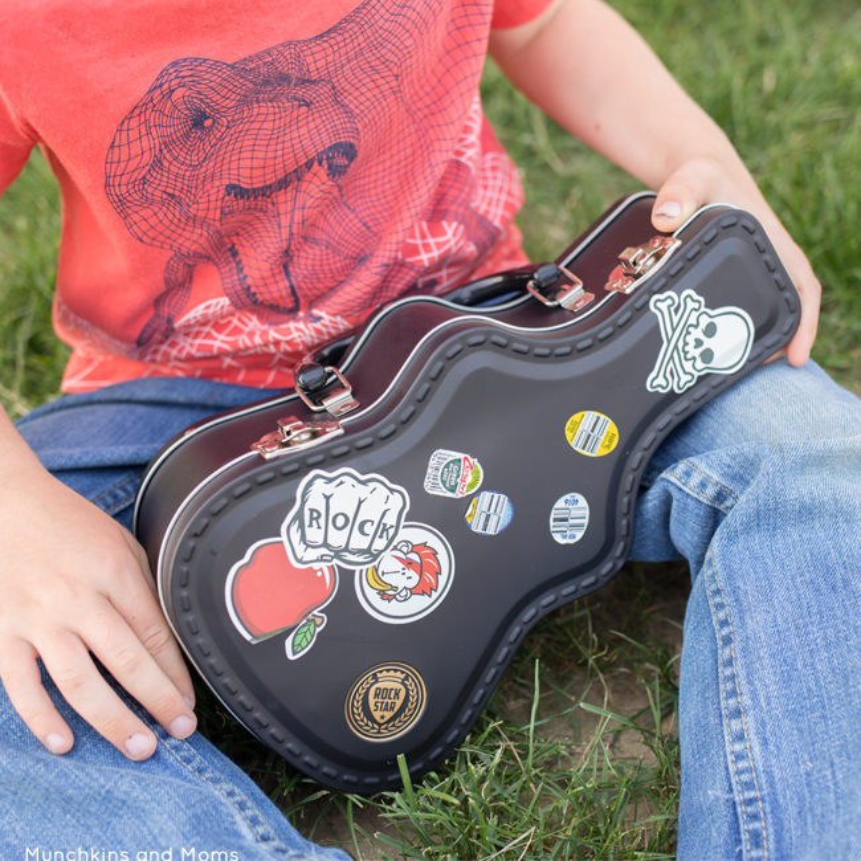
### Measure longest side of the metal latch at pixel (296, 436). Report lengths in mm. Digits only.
38

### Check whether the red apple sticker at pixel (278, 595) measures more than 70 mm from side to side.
no

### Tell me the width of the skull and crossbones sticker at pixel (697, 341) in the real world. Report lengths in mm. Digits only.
57

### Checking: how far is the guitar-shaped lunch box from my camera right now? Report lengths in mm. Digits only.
498

